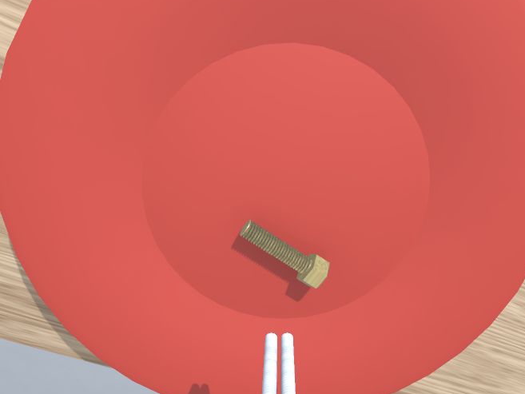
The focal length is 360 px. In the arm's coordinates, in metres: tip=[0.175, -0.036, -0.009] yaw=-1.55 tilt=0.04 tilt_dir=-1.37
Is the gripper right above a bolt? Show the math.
Bolt: pixel (284, 252)
Going straight down, the gripper lands at: (274, 248)
Error right in the image ≈ 0.004 m
Error up in the image ≈ -0.002 m
Image right, in the arm's axes = (cos(yaw), sin(yaw)) = (cos(-1.55), sin(-1.55)) = (0.021, -1.000)
Image up, in the arm's axes = (-sin(yaw), cos(yaw)) = (1.000, 0.021)
Move = error right × image right + error up × image up = 0.004 × (0.021, -1.000) + (-0.002) × (1.000, 0.021) = (-0.002, -0.004) m
Goal = tip + move = (0.175, -0.036) + (-0.002, -0.004) = (0.173, -0.040) m
Length of the move = √((-0.002)² + (-0.004)²) = 0.004 m
Lined up (within 0.02 m)? 0.004 < 0.02, so yes
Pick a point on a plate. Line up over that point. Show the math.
Plate: pixel (295, 147)
Going straight down, the gripper lands at: (274, 248)
Error right in the image ≈ 0.008 m
Error up in the image ≈ 0.040 m
Image right, in the arm's axes = (cos(yaw), sin(yaw)) = (cos(-1.55), sin(-1.55)) = (0.021, -1.000)
Image up, in the arm's axes = (-sin(yaw), cos(yaw)) = (1.000, 0.021)
Move = error right × image right + error up × image up = 0.008 × (0.021, -1.000) + 0.040 × (1.000, 0.021) = (0.040, -0.007) m
Goal = tip + move = (0.175, -0.036) + (0.040, -0.007) = (0.215, -0.043) m
Length of the move = √(0.040² + (-0.007)²) = 0.041 m
Already lined up (within 0.02 m)? 0.041 ≥ 0.02, so no
